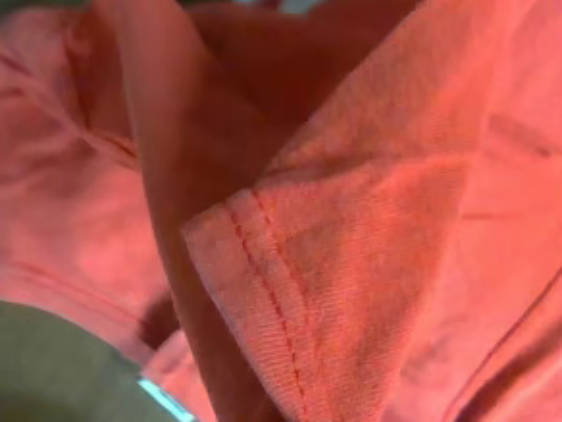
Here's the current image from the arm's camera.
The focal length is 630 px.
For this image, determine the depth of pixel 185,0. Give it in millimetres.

251 mm

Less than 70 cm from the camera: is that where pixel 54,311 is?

yep

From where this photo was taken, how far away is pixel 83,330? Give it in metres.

0.31 m

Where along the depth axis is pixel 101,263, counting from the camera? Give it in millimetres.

291 mm

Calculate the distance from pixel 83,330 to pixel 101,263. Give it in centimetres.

4 cm

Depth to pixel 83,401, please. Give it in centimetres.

32 cm

